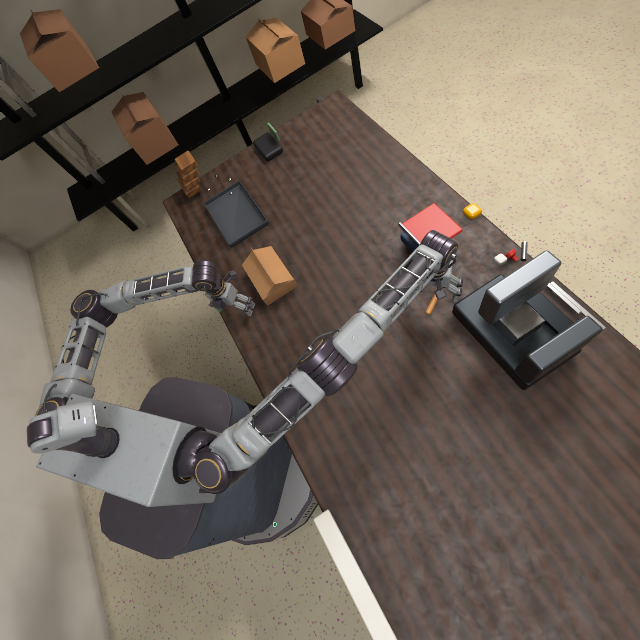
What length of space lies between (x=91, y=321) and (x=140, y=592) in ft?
4.951

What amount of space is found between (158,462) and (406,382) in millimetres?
687

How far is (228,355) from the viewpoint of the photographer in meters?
2.251

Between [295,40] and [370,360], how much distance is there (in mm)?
1969

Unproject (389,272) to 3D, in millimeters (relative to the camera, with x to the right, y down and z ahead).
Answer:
(236, -162, 1260)

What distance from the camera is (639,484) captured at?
87.8 cm

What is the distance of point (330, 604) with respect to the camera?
1.630m

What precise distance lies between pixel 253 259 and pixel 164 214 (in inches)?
76.46

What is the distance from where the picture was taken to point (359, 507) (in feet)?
3.263

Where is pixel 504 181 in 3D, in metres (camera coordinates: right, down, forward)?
(1.144, -0.859, 2.299)

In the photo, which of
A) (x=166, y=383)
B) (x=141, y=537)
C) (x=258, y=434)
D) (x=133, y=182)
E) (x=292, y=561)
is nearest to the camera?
(x=258, y=434)

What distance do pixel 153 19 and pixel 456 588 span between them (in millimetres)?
3262

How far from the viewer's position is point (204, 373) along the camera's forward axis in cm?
223.9

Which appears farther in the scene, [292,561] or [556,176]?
[556,176]

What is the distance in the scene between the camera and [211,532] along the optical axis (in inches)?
43.02

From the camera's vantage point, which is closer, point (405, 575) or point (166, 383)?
point (405, 575)

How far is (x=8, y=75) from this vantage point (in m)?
1.968

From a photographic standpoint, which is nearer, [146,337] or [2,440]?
[2,440]

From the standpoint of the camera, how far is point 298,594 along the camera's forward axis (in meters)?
1.673

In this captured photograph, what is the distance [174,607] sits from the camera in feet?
5.795

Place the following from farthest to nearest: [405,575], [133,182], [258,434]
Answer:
[133,182] → [405,575] → [258,434]

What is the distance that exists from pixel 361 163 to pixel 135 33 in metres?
2.010

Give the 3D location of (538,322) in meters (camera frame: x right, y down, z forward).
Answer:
(0.571, 0.007, 0.969)
